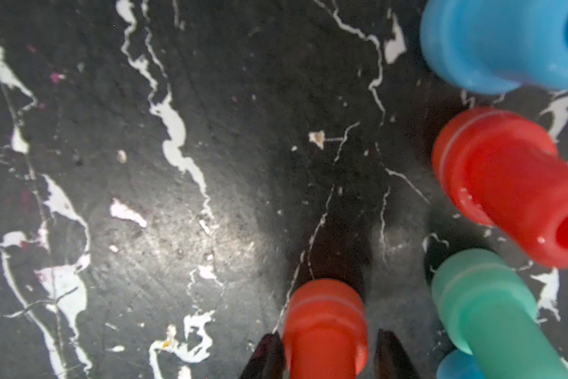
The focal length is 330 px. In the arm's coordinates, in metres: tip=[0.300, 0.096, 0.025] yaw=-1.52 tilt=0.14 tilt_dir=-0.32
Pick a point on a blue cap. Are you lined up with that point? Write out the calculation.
Blue cap: at (527, 20)
Going straight down, the gripper lands at: (333, 348)
Gap right in the image ≈ 0.027 m
Gap up in the image ≈ 0.082 m
Image right, in the arm's axes = (cos(yaw), sin(yaw)) = (cos(-1.52), sin(-1.52)) = (0.051, -0.999)
Image up, in the arm's axes = (-sin(yaw), cos(yaw)) = (0.999, 0.051)
Move = gap right × image right + gap up × image up = 0.027 × (0.051, -0.999) + 0.082 × (0.999, 0.051) = (0.083, -0.023) m
New position = tip + move = (0.300, 0.096) + (0.083, -0.023) = (0.383, 0.073) m
Length of the move = √(0.083² + (-0.023)²) = 0.086 m
Lined up (within 0.02 m)? 0.086 ≥ 0.02, so no
